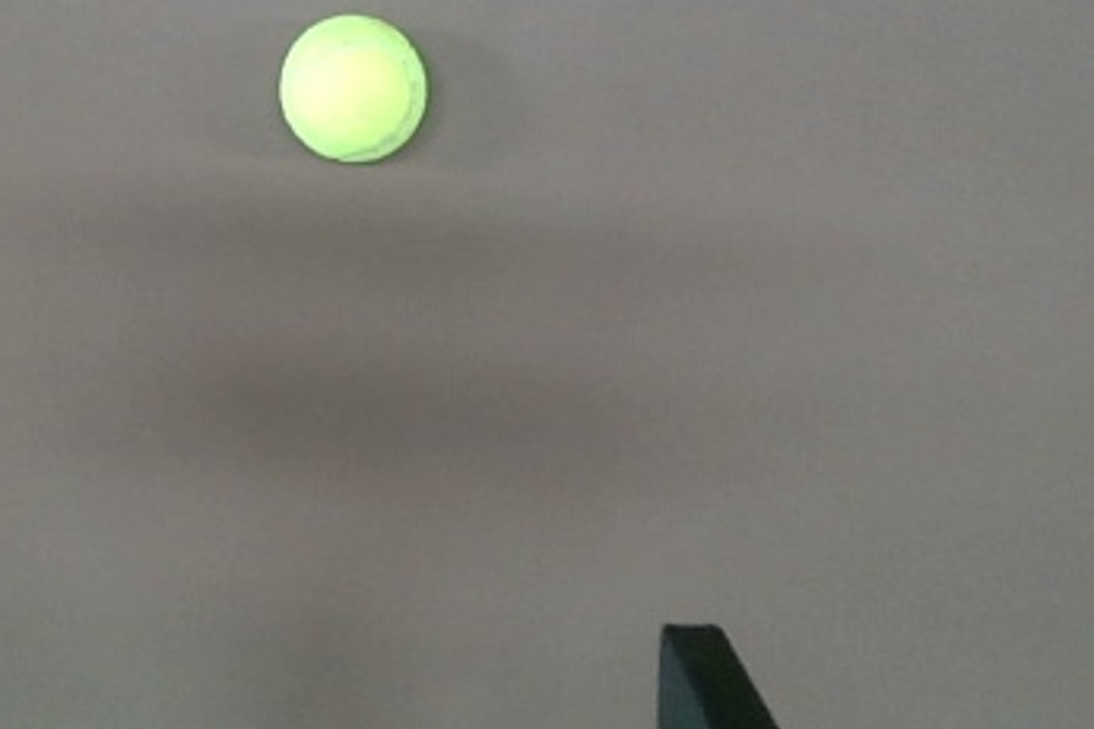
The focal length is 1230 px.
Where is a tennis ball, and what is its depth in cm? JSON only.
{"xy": [350, 87], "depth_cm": 53.2}
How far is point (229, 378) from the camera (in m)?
0.619
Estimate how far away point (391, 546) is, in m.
0.633
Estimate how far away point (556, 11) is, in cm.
57.1
